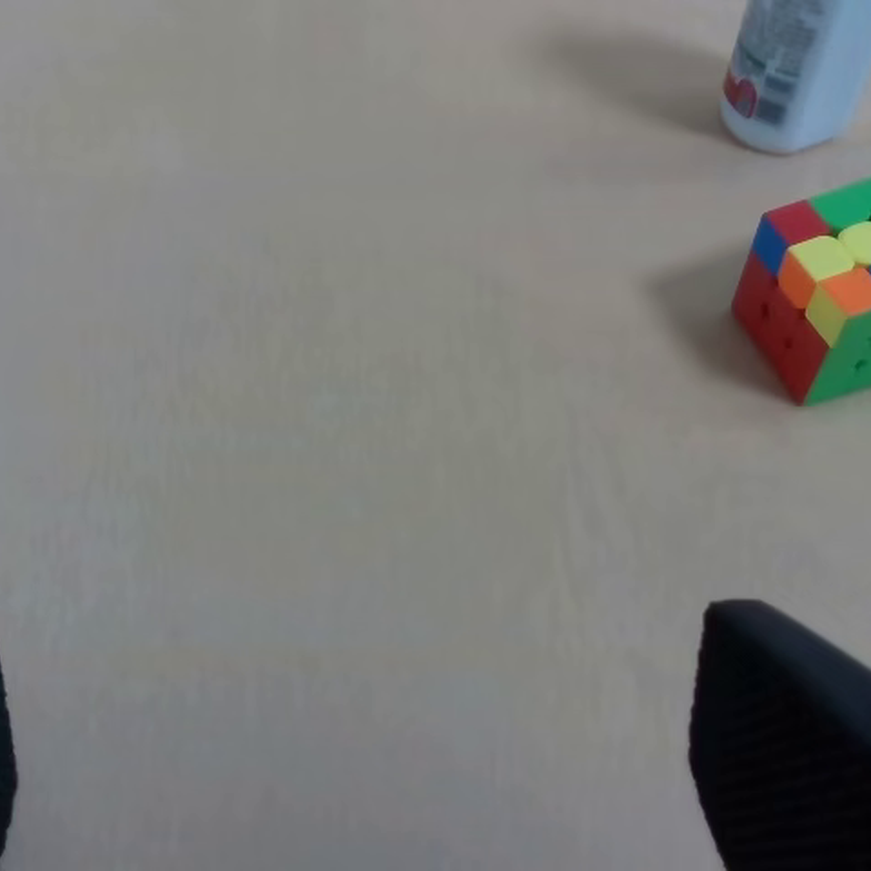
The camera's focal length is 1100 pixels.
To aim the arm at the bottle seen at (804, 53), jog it 205 mm to the right and 34 mm up.
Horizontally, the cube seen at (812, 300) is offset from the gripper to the right.
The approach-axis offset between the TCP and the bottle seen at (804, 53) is 388 mm.
